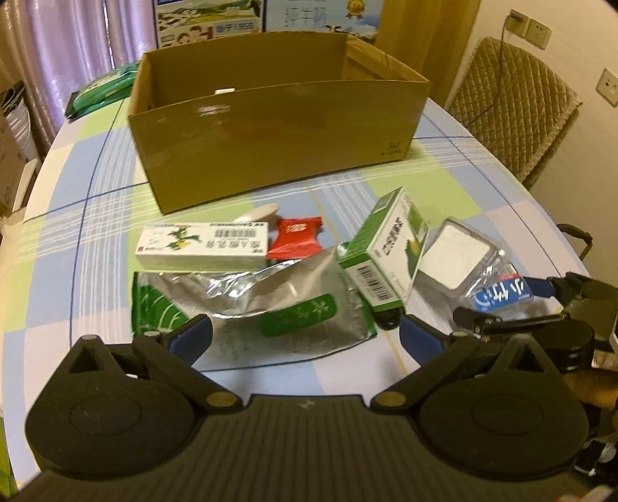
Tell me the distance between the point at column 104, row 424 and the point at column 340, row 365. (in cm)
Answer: 19.8 centimetres
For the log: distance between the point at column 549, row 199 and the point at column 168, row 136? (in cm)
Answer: 105.4 centimetres
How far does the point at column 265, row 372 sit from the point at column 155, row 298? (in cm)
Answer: 10.1 centimetres
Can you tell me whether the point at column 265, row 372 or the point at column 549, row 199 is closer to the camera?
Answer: the point at column 265, row 372
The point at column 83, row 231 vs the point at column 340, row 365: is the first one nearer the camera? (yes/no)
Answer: no
